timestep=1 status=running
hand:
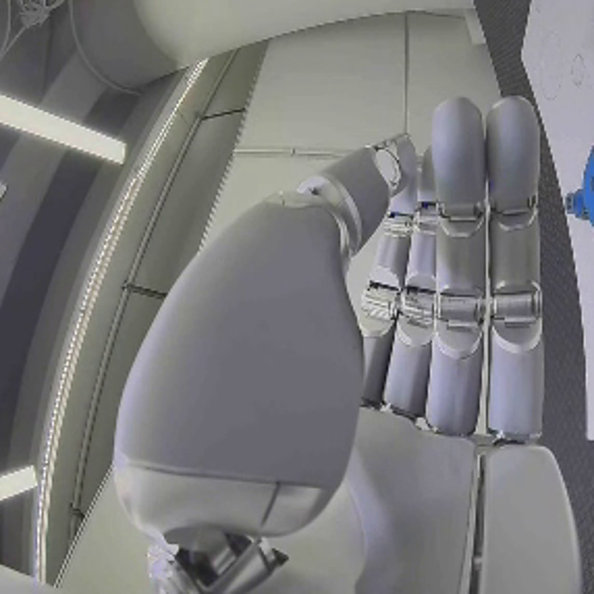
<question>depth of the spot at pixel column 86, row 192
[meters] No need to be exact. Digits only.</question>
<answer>1.3</answer>
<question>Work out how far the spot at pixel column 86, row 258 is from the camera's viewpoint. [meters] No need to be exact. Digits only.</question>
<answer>1.2</answer>
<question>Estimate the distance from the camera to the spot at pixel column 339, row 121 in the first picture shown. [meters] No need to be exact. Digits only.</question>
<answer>1.2</answer>
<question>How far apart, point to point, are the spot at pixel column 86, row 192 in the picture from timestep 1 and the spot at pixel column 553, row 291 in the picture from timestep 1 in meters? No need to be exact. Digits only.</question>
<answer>1.9</answer>
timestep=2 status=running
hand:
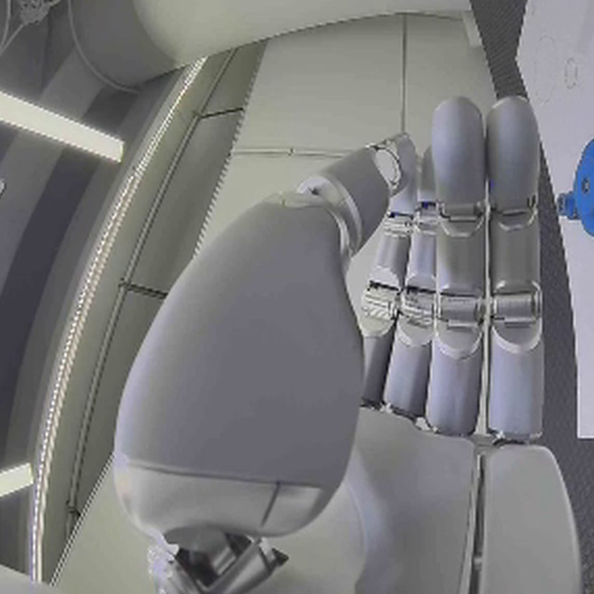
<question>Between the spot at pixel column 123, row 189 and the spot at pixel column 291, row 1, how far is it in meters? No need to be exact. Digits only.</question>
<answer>1.3</answer>
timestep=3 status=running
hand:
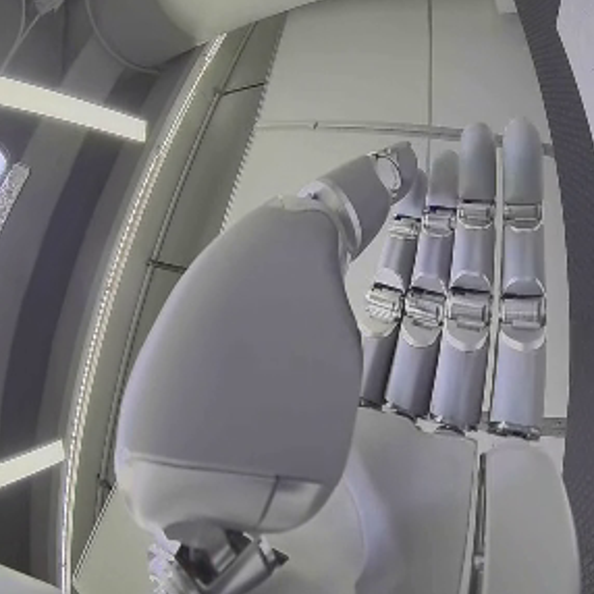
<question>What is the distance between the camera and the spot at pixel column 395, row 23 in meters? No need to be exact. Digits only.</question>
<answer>1.1</answer>
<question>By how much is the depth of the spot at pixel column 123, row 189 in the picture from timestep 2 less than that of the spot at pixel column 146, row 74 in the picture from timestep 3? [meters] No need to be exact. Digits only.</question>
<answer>0.2</answer>
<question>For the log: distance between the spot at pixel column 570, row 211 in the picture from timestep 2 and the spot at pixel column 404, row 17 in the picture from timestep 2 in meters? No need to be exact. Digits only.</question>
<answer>1.8</answer>
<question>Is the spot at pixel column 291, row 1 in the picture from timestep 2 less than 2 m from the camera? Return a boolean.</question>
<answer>true</answer>
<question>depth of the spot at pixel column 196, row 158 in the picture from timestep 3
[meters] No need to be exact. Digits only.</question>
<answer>1.7</answer>
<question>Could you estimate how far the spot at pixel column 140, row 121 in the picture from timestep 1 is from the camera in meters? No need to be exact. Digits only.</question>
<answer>1.5</answer>
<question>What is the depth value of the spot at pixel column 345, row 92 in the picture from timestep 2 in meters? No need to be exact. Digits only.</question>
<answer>1.2</answer>
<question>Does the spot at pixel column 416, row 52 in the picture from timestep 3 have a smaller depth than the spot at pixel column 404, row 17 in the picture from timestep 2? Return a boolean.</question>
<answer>true</answer>
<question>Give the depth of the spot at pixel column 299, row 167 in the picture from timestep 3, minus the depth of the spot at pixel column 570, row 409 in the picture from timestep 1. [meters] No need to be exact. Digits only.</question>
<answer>1.0</answer>
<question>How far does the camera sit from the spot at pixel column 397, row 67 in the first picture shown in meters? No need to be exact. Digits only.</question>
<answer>1.2</answer>
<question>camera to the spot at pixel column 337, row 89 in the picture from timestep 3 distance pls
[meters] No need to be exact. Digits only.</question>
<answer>1.2</answer>
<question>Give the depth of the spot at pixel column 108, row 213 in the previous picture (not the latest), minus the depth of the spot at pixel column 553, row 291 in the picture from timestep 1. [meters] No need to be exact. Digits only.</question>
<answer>1.0</answer>
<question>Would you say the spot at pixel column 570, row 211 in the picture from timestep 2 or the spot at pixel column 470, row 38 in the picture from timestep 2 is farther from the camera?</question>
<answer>spot at pixel column 470, row 38 in the picture from timestep 2</answer>
